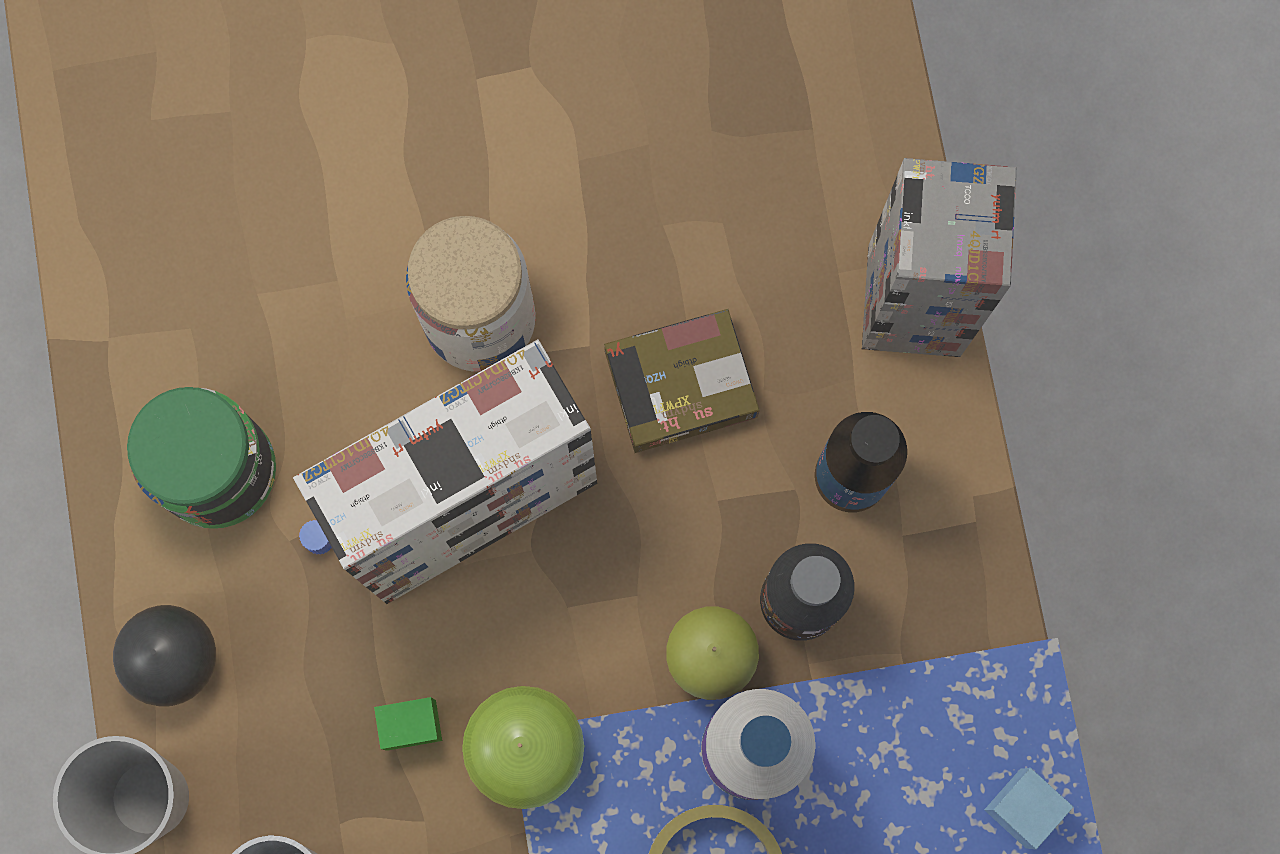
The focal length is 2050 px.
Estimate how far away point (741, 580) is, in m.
1.396
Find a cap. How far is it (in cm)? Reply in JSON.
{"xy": [314, 538], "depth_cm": 137.8}
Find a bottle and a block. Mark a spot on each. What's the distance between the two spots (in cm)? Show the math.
Bottle: pixel (806, 591), depth ≈ 127.0 cm
Block: pixel (408, 724), depth ≈ 134.2 cm
Difference in the image plane ≈ 27.2 cm
Depth difference = 134.2 - 127.0 = 7.2 cm
Straight-line distance = √(difference in the image plane² + depth difference²) = √(27.2² + 7.2²) = 28.1 cm
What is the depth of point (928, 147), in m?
1.453
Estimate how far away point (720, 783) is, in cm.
128.9
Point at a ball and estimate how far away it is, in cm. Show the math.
Location: (164, 655)
Edges: (113, 656), (215, 656)
Apparent size = 215 - 113 = 102 px
Physical size ≈ 6.5 cm
Depth = focal length × physical size / apparent size = 2050 × 6.5 / 102 = 130.6 cm
